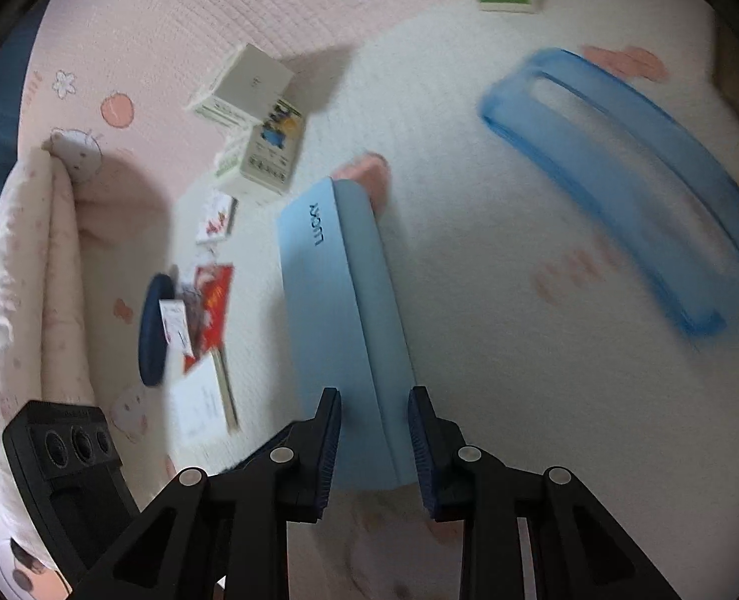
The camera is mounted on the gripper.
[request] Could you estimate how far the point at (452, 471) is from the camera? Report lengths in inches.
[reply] 2.8 in
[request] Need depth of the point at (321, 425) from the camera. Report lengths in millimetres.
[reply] 93 mm
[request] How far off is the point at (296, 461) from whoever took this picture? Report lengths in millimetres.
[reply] 72 mm
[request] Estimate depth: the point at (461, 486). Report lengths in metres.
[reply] 0.066 m
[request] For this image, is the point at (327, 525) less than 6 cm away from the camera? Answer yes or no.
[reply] no
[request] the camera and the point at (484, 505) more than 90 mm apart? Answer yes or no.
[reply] no
